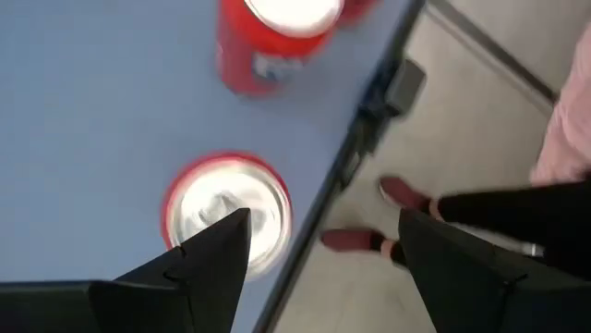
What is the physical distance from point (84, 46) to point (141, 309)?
0.788 ft

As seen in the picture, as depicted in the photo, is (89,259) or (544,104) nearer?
(89,259)

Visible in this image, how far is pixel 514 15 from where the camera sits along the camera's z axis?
4.693 ft

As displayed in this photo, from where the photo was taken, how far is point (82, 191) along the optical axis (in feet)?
0.709

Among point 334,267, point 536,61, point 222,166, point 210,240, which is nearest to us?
point 210,240

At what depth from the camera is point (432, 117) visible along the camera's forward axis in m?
1.302

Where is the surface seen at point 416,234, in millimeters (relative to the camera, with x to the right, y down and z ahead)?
(37, 20, 93)

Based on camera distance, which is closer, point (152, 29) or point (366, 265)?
point (152, 29)

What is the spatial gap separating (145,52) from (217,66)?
5.4 cm

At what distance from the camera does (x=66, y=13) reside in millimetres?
210

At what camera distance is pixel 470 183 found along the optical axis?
1.393 metres

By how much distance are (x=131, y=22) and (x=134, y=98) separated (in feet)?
0.187

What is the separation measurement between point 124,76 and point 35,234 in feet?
0.420

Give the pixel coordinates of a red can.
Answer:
[227,212]

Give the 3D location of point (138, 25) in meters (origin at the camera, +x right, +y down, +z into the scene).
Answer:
(-0.121, -0.110, 0.226)

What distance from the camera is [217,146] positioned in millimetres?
248

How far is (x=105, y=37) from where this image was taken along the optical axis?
0.218m

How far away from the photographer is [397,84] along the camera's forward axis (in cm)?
24.8
